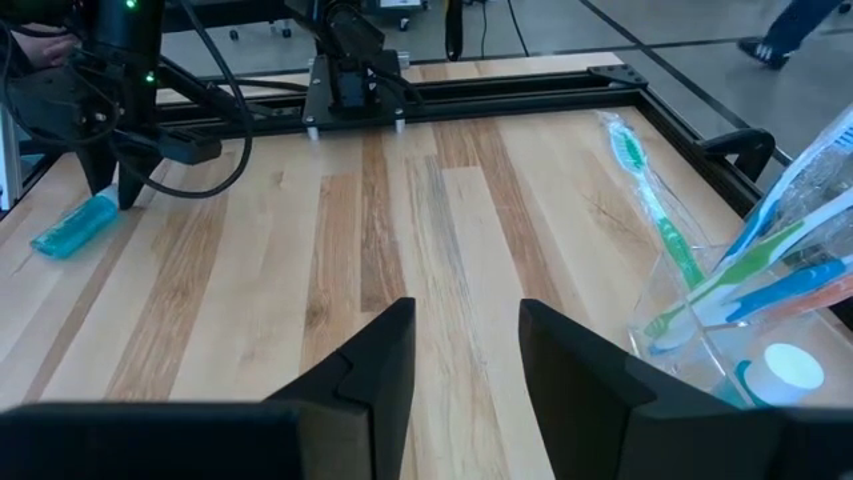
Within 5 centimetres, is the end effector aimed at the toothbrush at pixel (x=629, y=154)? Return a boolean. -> false
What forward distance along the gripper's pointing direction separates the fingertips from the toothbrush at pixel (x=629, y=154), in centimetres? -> Ignoring sideways offset, the toothbrush at pixel (x=629, y=154) is ahead of the fingertips along the approach axis by 15.1 centimetres.
